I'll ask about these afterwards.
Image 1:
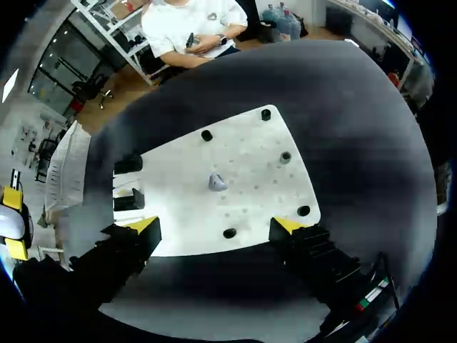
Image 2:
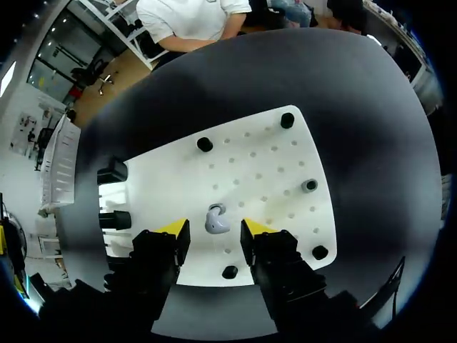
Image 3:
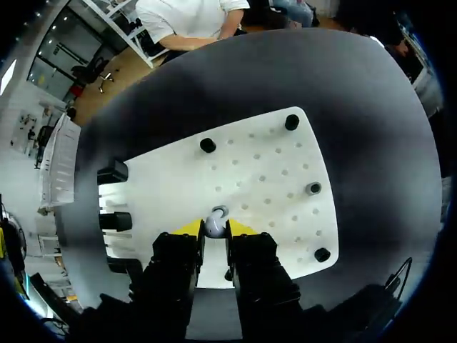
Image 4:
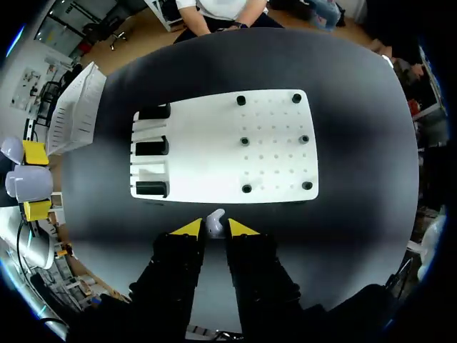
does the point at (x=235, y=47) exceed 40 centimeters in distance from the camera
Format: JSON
{"estimate": false}
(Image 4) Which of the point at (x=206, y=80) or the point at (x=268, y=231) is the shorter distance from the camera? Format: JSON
{"estimate": "point at (x=268, y=231)"}
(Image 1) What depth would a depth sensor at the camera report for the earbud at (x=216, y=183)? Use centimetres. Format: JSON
{"estimate_cm": 14}
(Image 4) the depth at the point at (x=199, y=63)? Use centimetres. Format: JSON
{"estimate_cm": 23}
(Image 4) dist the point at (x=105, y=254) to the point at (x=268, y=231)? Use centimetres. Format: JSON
{"estimate_cm": 41}
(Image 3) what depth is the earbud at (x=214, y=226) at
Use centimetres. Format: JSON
{"estimate_cm": 9}
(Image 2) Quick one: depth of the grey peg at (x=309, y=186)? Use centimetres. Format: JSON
{"estimate_cm": 10}
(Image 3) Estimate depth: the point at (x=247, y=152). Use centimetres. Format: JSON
{"estimate_cm": 13}
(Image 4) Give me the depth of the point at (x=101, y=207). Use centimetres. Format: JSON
{"estimate_cm": 27}
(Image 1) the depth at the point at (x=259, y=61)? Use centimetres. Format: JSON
{"estimate_cm": 23}
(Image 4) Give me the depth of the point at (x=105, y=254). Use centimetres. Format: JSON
{"estimate_cm": 27}
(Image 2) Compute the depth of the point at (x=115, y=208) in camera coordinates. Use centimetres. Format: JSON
{"estimate_cm": 17}
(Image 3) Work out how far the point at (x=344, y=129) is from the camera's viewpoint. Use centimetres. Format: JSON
{"estimate_cm": 11}
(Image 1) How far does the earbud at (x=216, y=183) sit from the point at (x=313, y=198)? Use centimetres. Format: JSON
{"estimate_cm": 11}
